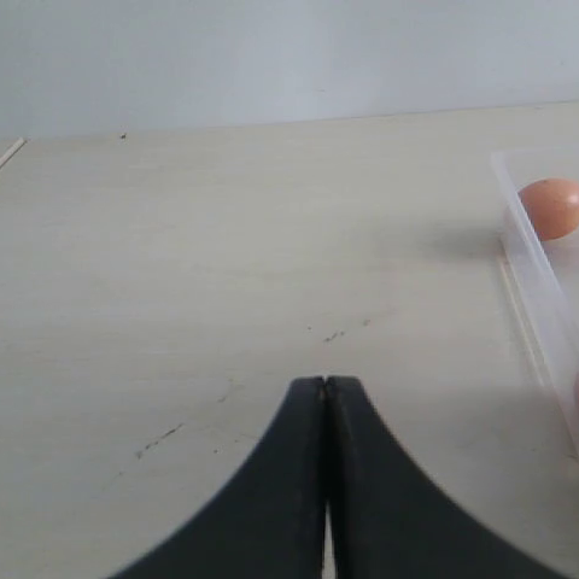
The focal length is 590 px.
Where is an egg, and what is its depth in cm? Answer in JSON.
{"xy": [556, 204], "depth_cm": 40.7}
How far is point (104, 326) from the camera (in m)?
0.399
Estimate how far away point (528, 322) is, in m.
0.367
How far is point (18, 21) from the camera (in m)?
0.612
